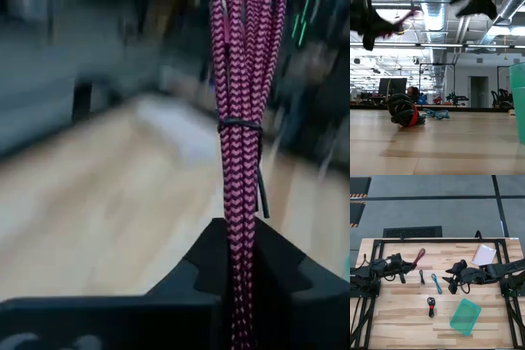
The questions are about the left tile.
The 3D distance between the spot at pixel (327, 107) and the spot at pixel (38, 22) comes to 4174 mm.
The estimated depth of the spot at pixel (89, 152) from the camera is 485 mm.
The camera sees the spot at pixel (223, 61) at a depth of 91 mm.
